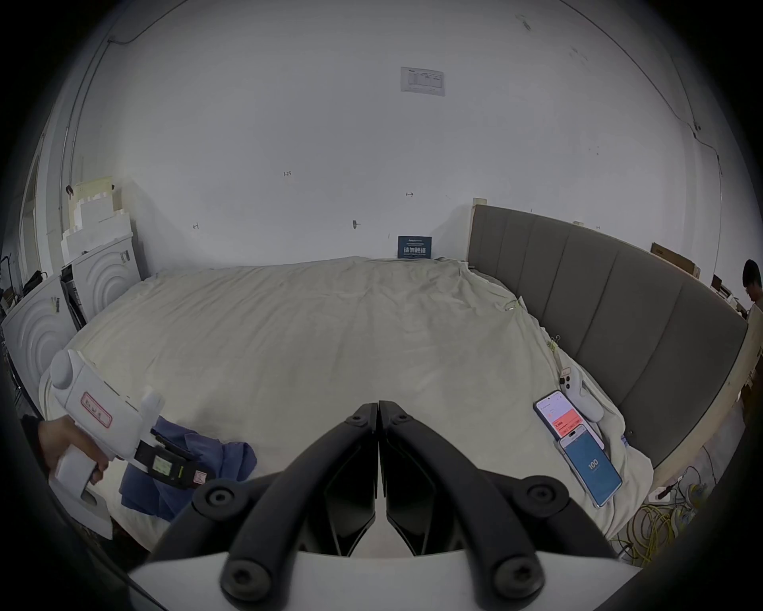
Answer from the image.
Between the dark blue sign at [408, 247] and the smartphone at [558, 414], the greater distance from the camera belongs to the dark blue sign.
